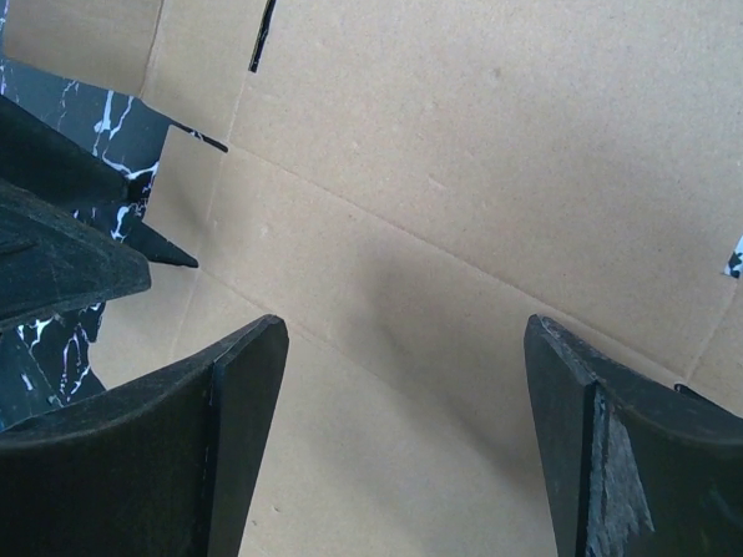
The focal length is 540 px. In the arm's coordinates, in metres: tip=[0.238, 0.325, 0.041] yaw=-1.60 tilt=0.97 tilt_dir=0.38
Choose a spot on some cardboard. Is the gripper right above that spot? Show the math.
Cardboard: at (524, 121)
Going straight down, the gripper lands at: (443, 318)
Offset right in the picture ≈ 0.027 m
Offset up in the picture ≈ 0.058 m
Picture right, in the arm's axes = (cos(yaw), sin(yaw)) = (cos(-1.60), sin(-1.60)) = (-0.029, -1.000)
Picture up, in the arm's axes = (-sin(yaw), cos(yaw)) = (1.000, -0.029)
Move = offset right * picture right + offset up * picture up = 0.027 * (-0.029, -1.000) + 0.058 * (1.000, -0.029) = (0.057, -0.029) m
New position = tip + move = (0.238, 0.325) + (0.057, -0.029) = (0.295, 0.296) m
Distance to move = sqrt(0.057^2 + (-0.029)^2) = 0.064 m
Lined up (within 0.02 m)? 0.064 >= 0.02, so no
